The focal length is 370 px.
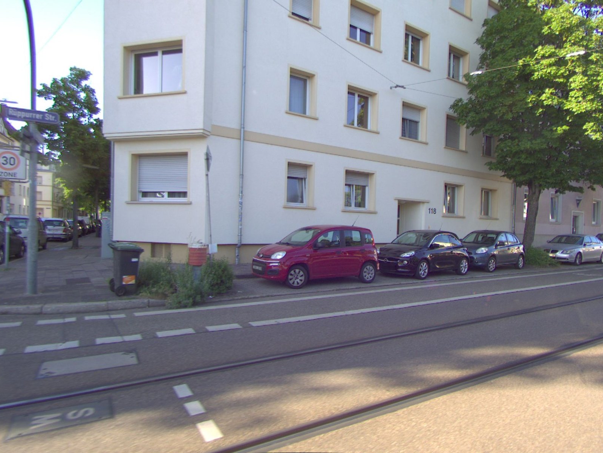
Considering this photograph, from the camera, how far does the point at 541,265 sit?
1591cm

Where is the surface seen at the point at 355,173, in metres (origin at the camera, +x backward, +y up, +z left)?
(-15.14, 2.07, -2.21)

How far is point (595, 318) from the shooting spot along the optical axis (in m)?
6.30

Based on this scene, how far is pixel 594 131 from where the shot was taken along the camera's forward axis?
1368 centimetres

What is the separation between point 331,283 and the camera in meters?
9.61

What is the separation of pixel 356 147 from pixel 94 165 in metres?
26.4

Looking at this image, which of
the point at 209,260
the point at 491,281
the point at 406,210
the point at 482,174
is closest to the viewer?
the point at 209,260

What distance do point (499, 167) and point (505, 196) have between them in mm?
4687

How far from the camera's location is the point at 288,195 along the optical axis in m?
13.4

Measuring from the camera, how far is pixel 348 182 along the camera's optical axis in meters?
15.1

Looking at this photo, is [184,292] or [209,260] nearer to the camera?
[184,292]

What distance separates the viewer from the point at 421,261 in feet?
37.9

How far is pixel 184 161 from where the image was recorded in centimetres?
1184

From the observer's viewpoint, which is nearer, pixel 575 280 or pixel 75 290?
pixel 75 290

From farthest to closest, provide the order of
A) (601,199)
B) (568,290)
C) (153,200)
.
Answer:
(601,199) > (153,200) > (568,290)

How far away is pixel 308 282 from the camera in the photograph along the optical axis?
9.60 metres

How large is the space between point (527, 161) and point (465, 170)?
2.79 m

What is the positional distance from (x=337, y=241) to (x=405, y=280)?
2435 mm

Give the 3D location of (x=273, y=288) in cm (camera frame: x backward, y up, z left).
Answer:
(-869, -141, 66)

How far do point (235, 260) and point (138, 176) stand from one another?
166 inches

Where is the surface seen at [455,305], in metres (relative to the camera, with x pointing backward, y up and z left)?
(-7.15, -1.47, -2.98)

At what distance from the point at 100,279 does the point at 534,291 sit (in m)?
9.98
